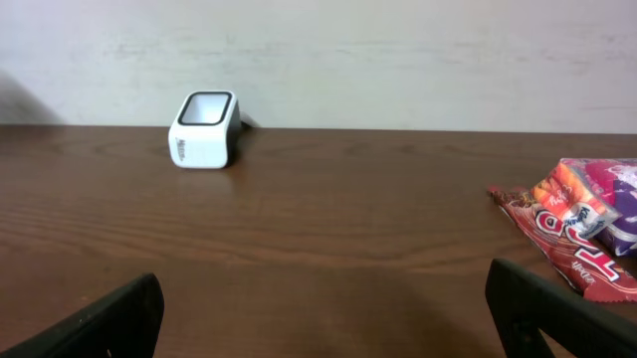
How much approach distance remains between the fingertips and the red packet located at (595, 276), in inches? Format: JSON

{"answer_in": 5.8}

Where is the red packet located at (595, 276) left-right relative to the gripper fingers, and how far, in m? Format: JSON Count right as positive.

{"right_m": 0.241}

